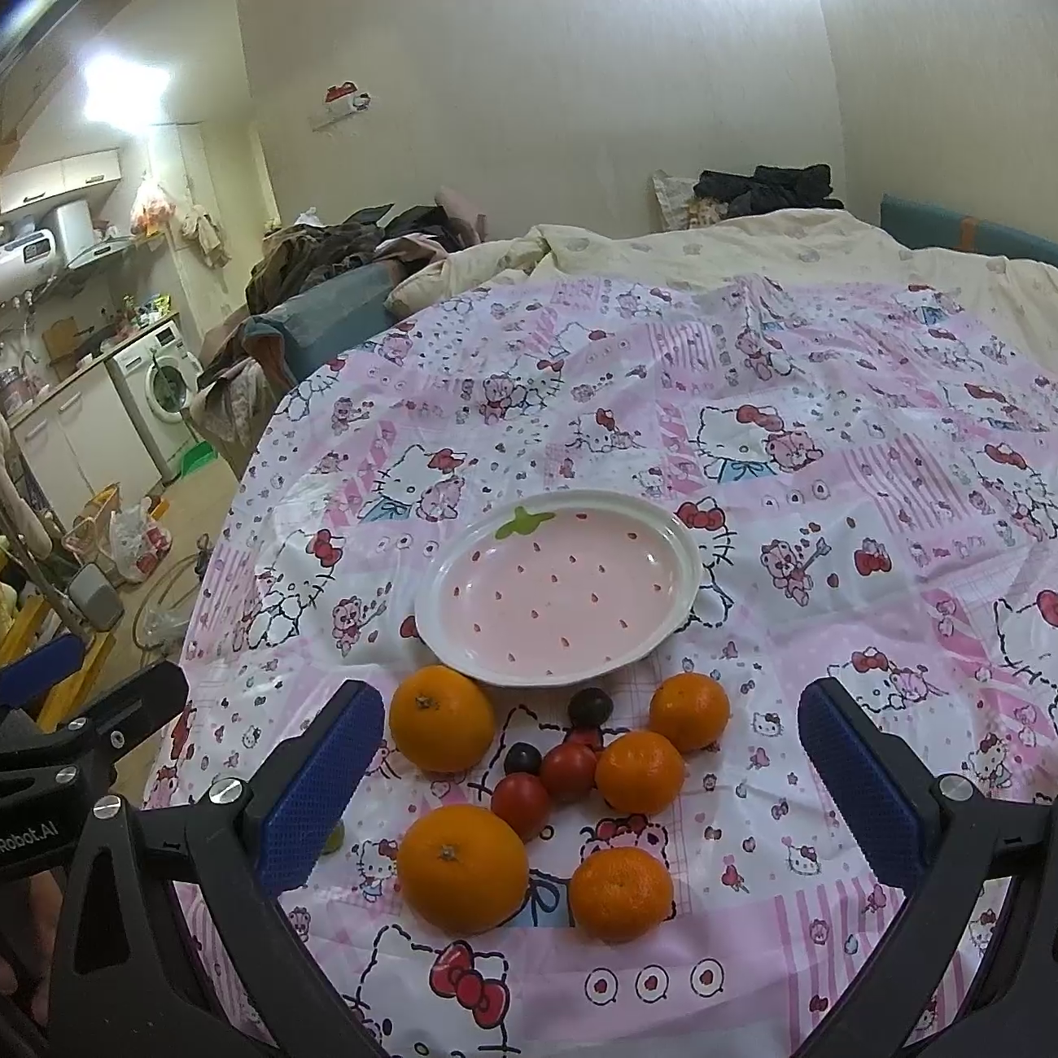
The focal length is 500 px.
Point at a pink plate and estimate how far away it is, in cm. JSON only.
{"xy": [560, 589], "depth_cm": 36.7}
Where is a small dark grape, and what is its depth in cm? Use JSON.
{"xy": [523, 758], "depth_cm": 25.1}
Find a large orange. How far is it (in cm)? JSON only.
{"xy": [460, 861], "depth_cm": 17.7}
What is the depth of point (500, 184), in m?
1.305
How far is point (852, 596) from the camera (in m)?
0.307
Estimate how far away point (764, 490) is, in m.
0.398
